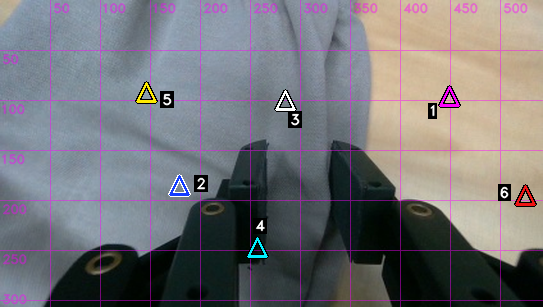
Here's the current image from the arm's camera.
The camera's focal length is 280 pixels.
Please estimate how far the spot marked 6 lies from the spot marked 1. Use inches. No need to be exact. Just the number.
2
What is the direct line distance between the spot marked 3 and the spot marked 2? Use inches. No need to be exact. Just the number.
2
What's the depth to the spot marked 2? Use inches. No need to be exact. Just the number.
4
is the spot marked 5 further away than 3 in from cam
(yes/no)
yes
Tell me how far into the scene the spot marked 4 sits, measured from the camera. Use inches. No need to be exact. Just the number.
3
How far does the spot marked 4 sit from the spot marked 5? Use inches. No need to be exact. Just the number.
3
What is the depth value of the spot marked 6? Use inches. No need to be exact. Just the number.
4
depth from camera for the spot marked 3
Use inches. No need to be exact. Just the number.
5
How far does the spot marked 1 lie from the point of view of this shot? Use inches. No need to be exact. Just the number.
5
